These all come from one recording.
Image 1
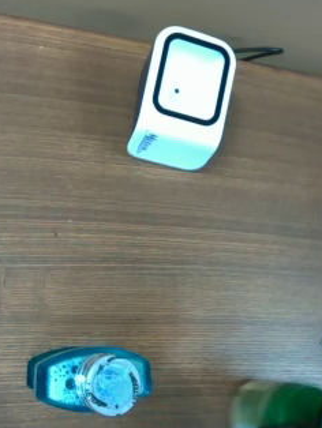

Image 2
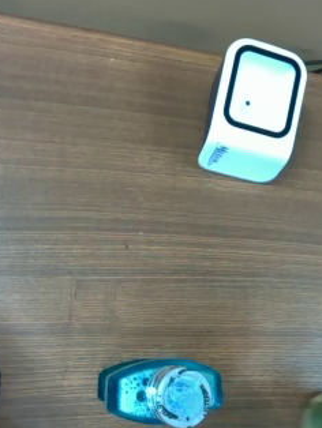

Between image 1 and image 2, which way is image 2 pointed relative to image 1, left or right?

Left.

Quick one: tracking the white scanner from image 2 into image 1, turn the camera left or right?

Left.

